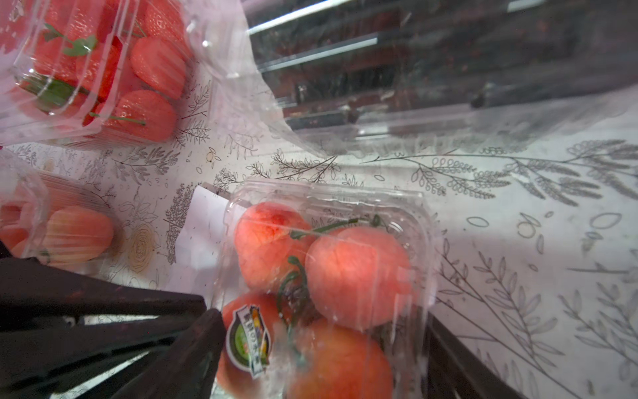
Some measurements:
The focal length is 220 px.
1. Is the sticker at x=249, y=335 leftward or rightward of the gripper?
It's left for the sticker at x=249, y=335.
